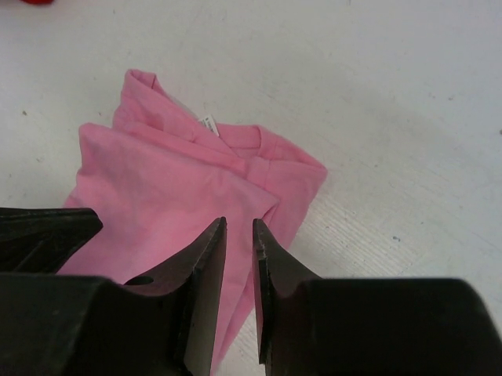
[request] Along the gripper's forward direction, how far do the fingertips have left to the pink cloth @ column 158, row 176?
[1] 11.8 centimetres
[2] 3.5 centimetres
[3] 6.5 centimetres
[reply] 1
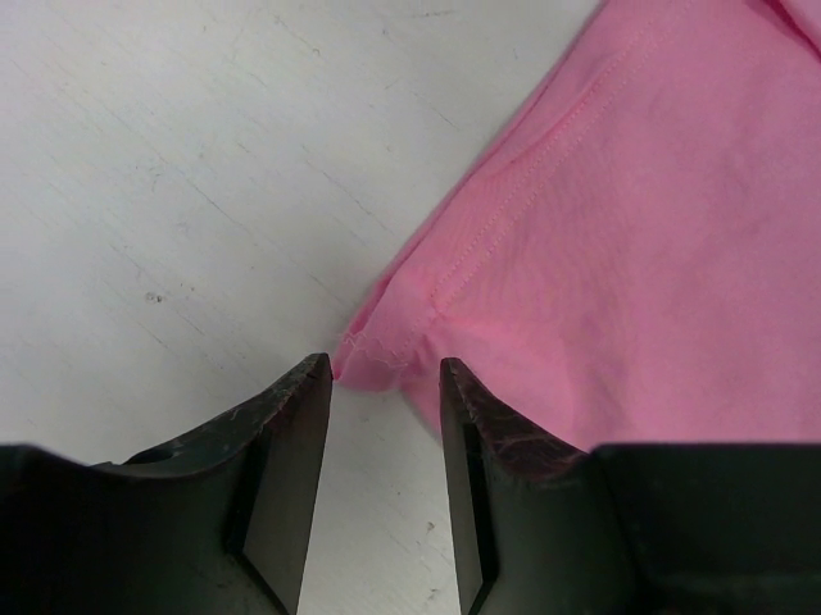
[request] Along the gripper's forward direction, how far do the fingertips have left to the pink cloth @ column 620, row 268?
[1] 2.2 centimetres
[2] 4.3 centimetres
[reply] 2
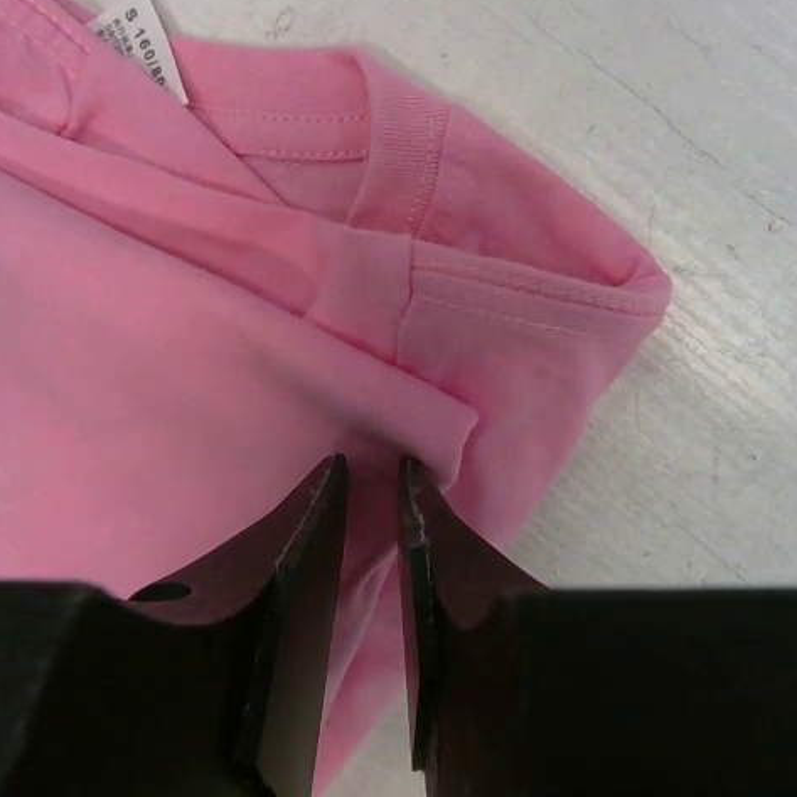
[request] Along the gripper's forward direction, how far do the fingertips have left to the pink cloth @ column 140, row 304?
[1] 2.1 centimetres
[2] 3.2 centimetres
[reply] 2
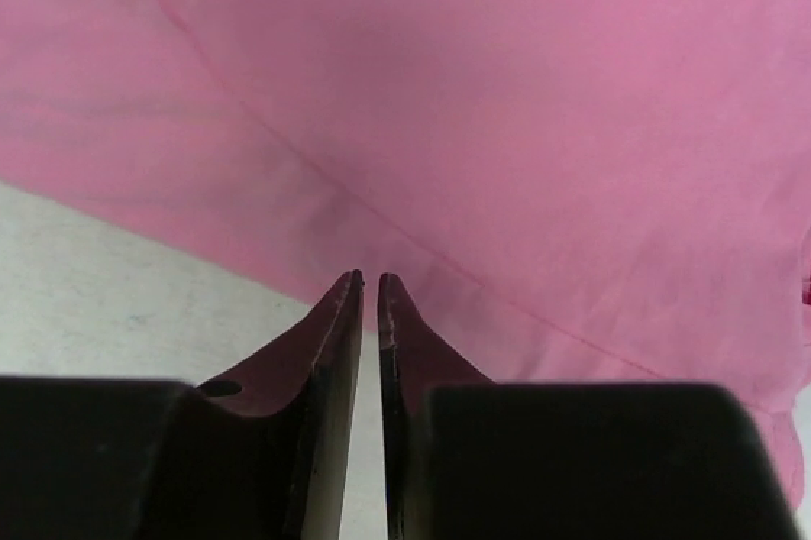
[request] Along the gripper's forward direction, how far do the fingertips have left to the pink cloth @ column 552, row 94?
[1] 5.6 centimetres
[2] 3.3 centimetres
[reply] 1
